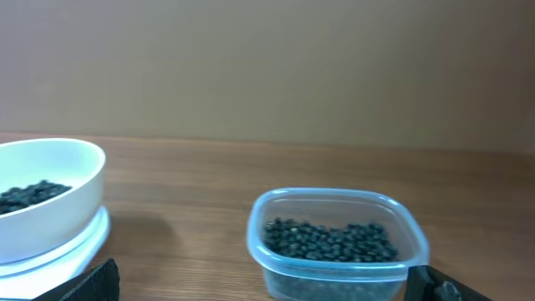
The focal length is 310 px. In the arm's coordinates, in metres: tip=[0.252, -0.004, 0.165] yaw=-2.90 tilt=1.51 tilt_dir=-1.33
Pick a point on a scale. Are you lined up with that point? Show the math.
Scale: pixel (6, 284)
Where the gripper would land if lowered straight down: below the picture
Error right in the picture ≈ -0.232 m
Error up in the picture ≈ 0.122 m
Picture right, in the arm's axes = (cos(yaw), sin(yaw)) = (cos(-2.90), sin(-2.90)) = (-0.971, -0.239)
Picture up, in the arm's axes = (-sin(yaw), cos(yaw)) = (0.239, -0.971)
Move = error right * picture right + error up * picture up = -0.232 * (-0.971, -0.239) + 0.122 * (0.239, -0.971) = (0.254, -0.063) m
Target = tip + move = (0.252, -0.004) + (0.254, -0.063) = (0.506, -0.067) m
Distance to move = sqrt(0.254^2 + (-0.063)^2) = 0.262 m
Lined up (within 0.02 m)? 0.262 >= 0.02, so no
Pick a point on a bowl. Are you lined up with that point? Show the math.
Bowl: pixel (311, 284)
Where the gripper would land if lowered straight down: below the picture
Error right in the picture ≈ 0.041 m
Error up in the picture ≈ 0.113 m
Picture right, in the arm's axes = (cos(yaw), sin(yaw)) = (cos(-2.90), sin(-2.90)) = (-0.971, -0.239)
Picture up, in the arm's axes = (-sin(yaw), cos(yaw)) = (0.239, -0.971)
Move = error right * picture right + error up * picture up = 0.041 * (-0.971, -0.239) + 0.113 * (0.239, -0.971) = (-0.013, -0.120) m
Target = tip + move = (0.252, -0.004) + (-0.013, -0.120) = (0.239, -0.124) m
Distance to move = sqrt((-0.013)^2 + (-0.120)^2) = 0.121 m
Lined up (within 0.02 m)? 0.121 >= 0.02, so no
